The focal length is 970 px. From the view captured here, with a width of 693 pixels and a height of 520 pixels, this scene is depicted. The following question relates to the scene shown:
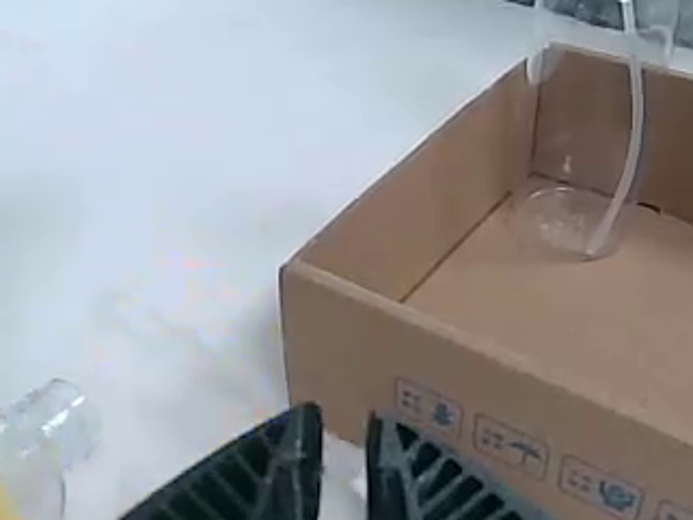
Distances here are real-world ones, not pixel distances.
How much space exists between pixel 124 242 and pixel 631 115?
170mm

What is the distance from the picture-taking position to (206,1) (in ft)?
1.588

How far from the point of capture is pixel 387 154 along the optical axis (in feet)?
1.234

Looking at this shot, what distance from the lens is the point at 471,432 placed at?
230mm

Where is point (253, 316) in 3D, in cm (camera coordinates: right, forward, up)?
(-2.9, 30.2, -1.7)

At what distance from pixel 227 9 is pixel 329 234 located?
0.844 ft

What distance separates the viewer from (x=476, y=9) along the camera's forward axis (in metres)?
0.477

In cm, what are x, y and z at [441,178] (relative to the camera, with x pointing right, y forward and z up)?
(2.9, 29.8, 2.5)

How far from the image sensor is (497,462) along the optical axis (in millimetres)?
230

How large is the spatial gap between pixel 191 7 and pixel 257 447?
387 millimetres

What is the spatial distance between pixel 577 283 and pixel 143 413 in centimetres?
14.2

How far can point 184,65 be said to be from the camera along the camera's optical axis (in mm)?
433

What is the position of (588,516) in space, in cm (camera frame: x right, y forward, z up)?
(5.6, 22.1, -5.9)

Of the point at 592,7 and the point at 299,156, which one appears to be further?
the point at 299,156

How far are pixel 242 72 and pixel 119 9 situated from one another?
0.289 feet

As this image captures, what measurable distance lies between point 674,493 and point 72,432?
0.149 meters

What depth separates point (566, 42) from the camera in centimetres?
28.4

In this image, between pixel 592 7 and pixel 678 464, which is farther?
pixel 592 7

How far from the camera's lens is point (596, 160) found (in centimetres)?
31.4

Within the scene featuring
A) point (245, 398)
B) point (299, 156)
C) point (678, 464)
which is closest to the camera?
point (678, 464)

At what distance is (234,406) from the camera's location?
270mm

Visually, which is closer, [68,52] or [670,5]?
[670,5]

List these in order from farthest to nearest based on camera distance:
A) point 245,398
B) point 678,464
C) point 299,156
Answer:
1. point 299,156
2. point 245,398
3. point 678,464
